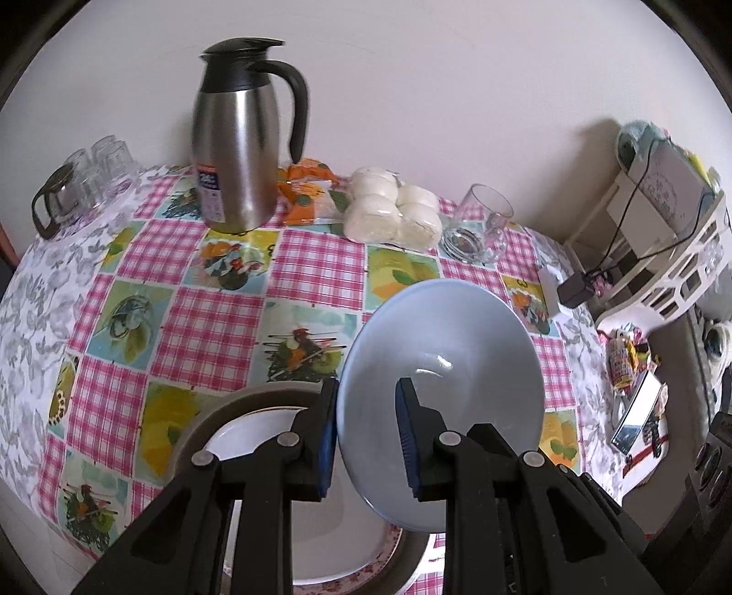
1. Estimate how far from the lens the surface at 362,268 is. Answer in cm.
39.2 centimeters.
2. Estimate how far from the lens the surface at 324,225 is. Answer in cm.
42.5 centimeters.
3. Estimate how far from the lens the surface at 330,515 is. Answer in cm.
20.0 centimeters.
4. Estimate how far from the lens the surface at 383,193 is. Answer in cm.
38.6 centimeters.
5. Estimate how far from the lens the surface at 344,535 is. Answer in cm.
19.2 centimeters.
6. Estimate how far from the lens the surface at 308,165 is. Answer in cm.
42.9 centimeters.
